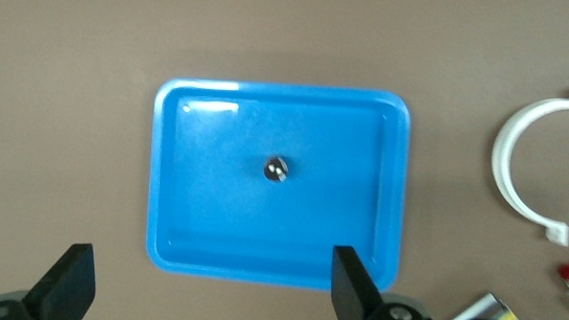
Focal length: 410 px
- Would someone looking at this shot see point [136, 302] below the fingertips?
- yes
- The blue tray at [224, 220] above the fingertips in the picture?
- yes
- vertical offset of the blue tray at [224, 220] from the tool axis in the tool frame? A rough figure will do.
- 12 cm down
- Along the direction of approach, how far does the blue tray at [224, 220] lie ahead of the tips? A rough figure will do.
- 40 cm
